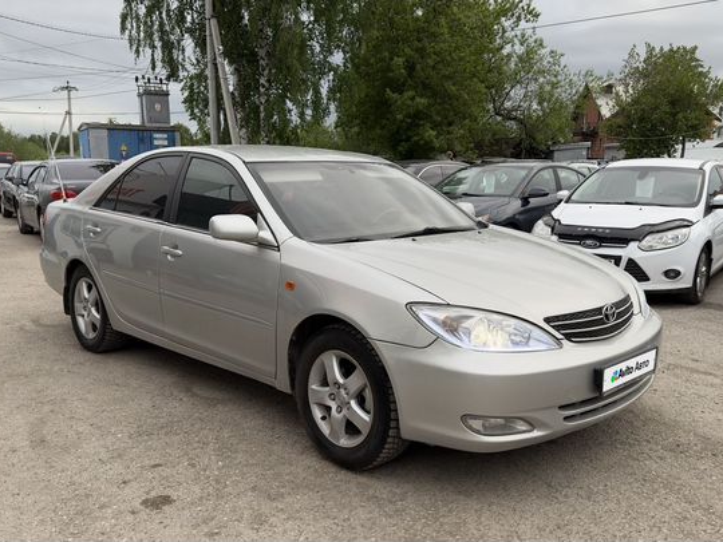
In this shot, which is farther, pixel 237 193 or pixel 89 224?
pixel 89 224

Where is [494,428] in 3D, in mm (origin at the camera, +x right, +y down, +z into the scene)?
(572, 678, 2900)

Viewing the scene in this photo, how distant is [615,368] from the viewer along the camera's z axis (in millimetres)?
3096

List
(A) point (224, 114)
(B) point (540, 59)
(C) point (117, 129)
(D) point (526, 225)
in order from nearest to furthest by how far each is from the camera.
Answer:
(D) point (526, 225), (A) point (224, 114), (C) point (117, 129), (B) point (540, 59)

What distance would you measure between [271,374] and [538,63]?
42.4 meters

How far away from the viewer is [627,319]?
3.41 m

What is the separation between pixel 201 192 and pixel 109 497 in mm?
1954

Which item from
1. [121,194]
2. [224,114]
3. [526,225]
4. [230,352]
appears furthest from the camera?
[224,114]

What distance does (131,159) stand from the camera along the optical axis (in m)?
5.20

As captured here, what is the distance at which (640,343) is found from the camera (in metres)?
3.30

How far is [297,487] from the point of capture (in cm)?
320

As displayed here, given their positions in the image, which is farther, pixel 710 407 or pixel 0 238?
pixel 0 238

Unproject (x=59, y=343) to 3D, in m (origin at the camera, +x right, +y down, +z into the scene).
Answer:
(-2.49, 0.60, 5.82)

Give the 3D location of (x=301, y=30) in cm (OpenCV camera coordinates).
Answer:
(-166, -678, 1934)

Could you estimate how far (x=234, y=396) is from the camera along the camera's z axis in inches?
174

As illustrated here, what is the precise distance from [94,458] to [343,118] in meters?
23.9

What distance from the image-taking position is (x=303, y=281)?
11.3 feet

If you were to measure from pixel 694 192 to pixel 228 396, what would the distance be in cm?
589

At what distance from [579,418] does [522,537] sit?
23.8 inches

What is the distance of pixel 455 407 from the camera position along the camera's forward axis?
9.39 ft

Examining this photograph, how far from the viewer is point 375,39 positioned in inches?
947

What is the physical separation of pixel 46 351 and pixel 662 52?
4578 centimetres

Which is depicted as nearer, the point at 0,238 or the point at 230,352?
the point at 230,352
